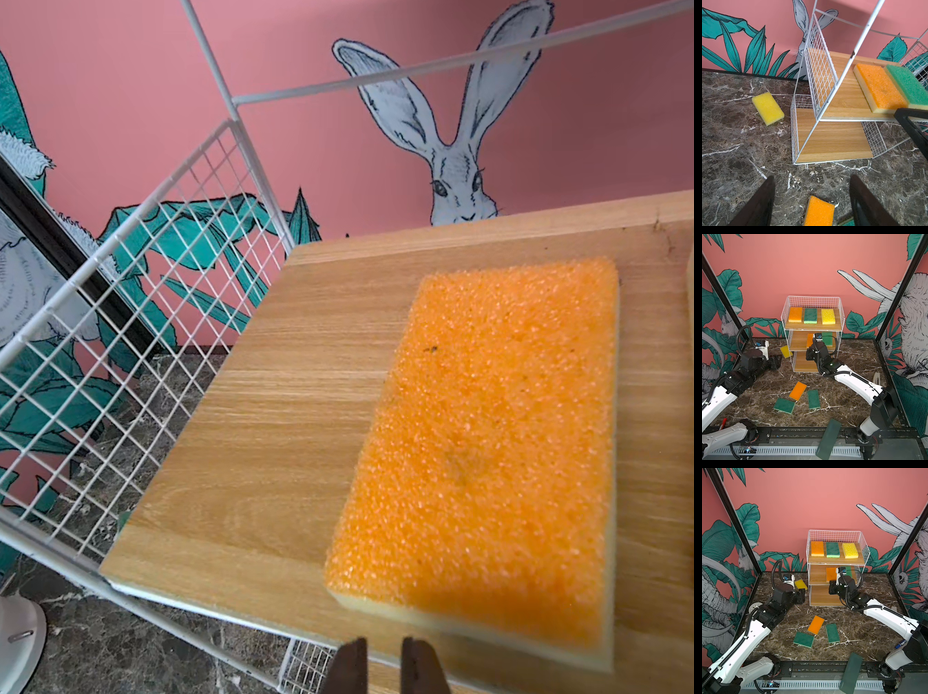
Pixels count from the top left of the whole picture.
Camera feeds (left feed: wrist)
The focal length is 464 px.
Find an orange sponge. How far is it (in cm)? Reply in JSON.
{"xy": [496, 447], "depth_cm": 12.5}
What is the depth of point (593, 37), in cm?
32.7
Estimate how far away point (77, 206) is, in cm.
58.4
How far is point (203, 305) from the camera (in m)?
0.655
